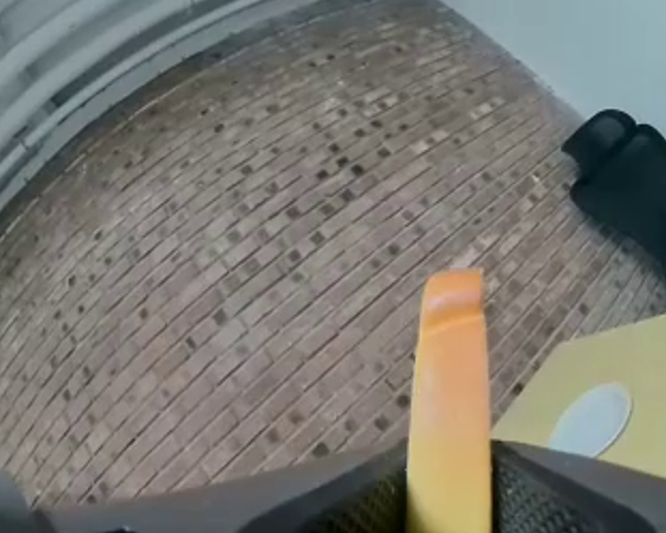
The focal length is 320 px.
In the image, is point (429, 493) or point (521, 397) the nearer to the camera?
point (429, 493)

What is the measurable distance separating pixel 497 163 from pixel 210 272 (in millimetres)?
1090

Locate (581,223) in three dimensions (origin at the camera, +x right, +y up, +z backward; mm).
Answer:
(946, 192, -1011)

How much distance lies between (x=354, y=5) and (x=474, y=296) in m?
1.980

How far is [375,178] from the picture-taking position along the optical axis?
3.705ft

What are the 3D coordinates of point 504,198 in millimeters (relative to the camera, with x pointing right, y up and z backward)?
(612, 268, -1069)

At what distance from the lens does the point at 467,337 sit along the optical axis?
99mm

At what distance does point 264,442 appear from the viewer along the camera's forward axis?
88.4cm

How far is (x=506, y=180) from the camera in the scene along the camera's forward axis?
3.579 feet

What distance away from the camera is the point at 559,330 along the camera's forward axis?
88.4 centimetres

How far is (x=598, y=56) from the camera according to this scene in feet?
3.097

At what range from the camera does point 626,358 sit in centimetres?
38.4

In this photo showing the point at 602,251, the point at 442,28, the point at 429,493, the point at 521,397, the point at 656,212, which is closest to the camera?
the point at 429,493

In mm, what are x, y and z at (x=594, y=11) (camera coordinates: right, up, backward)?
(935, 1093, -845)

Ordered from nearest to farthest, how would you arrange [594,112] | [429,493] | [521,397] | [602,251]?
[429,493] → [521,397] → [602,251] → [594,112]

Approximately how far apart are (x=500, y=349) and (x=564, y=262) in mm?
434

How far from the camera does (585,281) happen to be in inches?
36.72

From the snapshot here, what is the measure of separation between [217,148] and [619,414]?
55.01 inches

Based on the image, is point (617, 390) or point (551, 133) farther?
point (551, 133)

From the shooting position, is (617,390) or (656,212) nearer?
(617,390)

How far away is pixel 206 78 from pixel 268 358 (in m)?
1.214

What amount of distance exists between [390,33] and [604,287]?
152.7cm

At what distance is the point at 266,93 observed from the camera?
131.3cm
